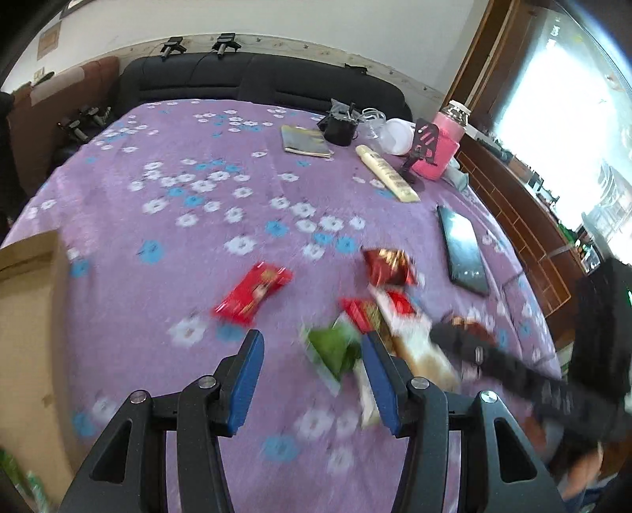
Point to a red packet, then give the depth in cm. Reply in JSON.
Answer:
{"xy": [253, 292], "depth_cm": 17.5}

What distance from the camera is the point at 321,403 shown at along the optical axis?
0.154 m

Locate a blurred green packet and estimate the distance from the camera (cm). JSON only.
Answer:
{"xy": [336, 349], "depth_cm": 14.7}

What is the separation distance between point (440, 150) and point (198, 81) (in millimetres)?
1273

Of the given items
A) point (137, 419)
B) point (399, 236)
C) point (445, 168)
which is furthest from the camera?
point (445, 168)

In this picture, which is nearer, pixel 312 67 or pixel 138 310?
pixel 138 310

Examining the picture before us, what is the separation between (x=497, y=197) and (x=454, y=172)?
0.661m

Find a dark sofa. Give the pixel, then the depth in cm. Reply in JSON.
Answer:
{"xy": [257, 83], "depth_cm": 98.0}

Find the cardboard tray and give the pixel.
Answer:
(24, 316)

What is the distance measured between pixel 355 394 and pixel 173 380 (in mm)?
132

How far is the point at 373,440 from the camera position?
0.144 meters

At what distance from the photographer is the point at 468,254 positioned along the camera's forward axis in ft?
0.989

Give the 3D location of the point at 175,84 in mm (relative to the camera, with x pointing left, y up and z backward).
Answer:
(742, 1025, -862)

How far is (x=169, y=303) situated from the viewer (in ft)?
0.543

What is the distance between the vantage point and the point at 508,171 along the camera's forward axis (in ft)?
2.436

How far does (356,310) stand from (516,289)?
30.8 centimetres

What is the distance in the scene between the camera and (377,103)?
1.157 m

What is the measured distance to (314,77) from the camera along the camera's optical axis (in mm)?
1026

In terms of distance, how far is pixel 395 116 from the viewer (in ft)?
3.976

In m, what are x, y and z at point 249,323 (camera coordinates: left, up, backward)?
(0.047, -0.038, -0.175)

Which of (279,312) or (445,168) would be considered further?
(445,168)
